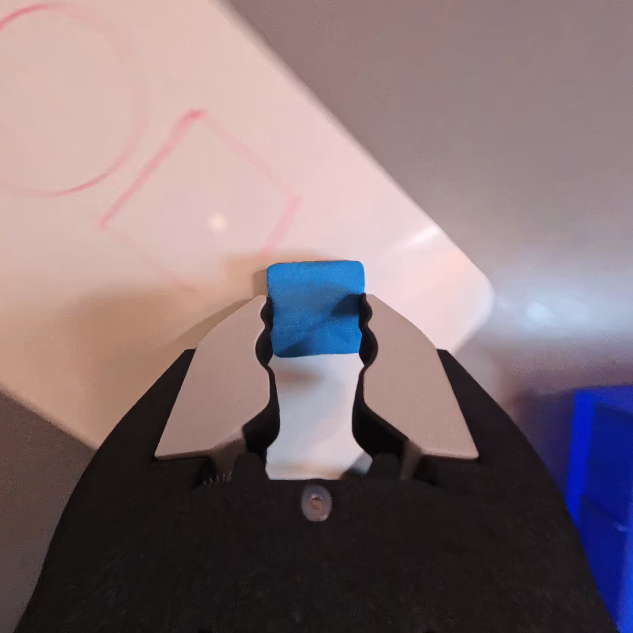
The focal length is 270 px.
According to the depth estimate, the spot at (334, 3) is 136 millimeters from the camera.
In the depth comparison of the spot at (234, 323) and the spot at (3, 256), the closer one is the spot at (234, 323).
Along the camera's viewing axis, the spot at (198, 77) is 136 millimeters out.
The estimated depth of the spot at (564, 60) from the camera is 149 millimeters.
